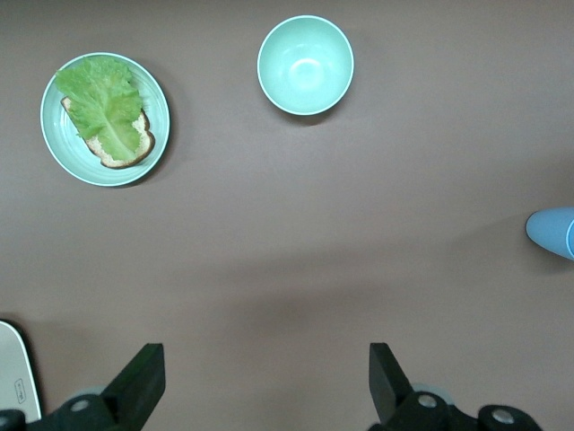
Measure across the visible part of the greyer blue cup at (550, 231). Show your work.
Real size ≈ 6.3 cm
Endpoints: (550, 208), (550, 250)
Apparent size = 250 − 208 = 42 px
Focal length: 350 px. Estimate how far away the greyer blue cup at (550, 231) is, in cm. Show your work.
Distance = focal length × real size ÷ apparent size = 350 × 6.3 ÷ 42 = 52.5 cm
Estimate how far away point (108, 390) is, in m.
0.116
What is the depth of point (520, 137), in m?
0.541
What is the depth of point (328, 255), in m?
0.571
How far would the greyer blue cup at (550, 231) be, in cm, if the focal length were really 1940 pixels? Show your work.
Distance = focal length × real size ÷ apparent size = 1940 × 6.3 ÷ 42 = 291.0 cm
